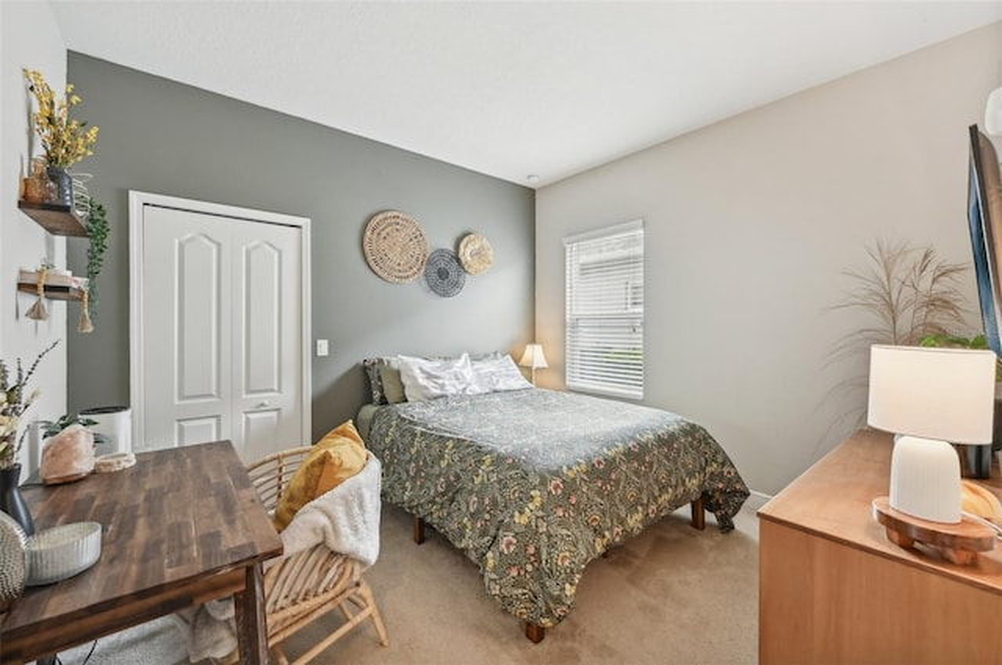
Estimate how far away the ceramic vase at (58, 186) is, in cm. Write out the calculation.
Opposite edges: (57, 167), (66, 206)
Actual size ≈ 15.4 cm
Size in pixels = √((66 - 57)² + (206 - 167)²) = 40 px
Focal length ≈ 410 px
Depth = focal length × actual size / size in pixels = 410 × 15.4 / 40 = 157.8 cm
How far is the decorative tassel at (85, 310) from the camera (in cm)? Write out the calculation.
Opposite edges: (85, 288), (85, 333)
Actual size ≈ 19.2 cm
Size in pixels = 333 - 288 = 45 px
Depth = focal length × actual size / size in pixels = 410 × 19.2 / 45 = 174.9 cm
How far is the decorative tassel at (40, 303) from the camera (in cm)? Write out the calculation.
Opposite edges: (46, 268), (32, 320)
Actual size ≈ 19.8 cm
Size in pixels = √((46 - 32)² + (320 - 268)²) = 54 px
Depth = focal length × actual size / size in pixels = 410 × 19.8 / 54 = 150.3 cm
